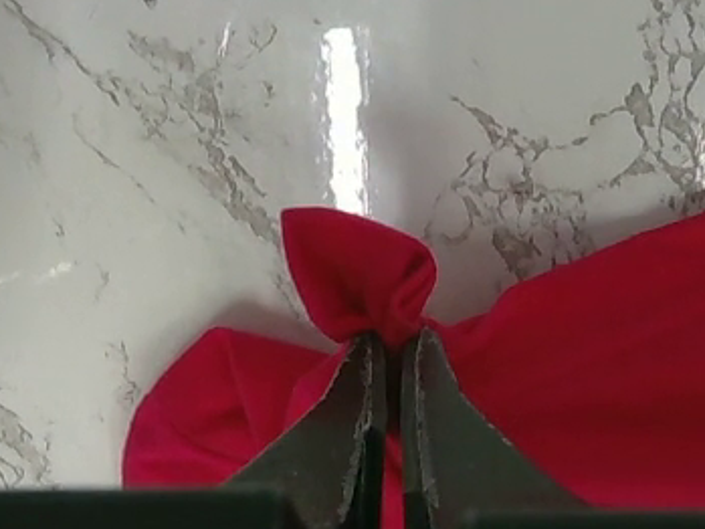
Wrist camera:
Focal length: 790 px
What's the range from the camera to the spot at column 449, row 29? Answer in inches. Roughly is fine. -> 6 in
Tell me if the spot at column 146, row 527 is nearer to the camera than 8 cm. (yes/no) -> yes
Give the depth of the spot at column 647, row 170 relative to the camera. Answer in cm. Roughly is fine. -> 17 cm
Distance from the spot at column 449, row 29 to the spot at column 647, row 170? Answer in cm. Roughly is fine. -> 5 cm
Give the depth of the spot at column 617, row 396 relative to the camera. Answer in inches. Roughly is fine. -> 7 in
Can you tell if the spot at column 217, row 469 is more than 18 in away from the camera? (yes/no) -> no
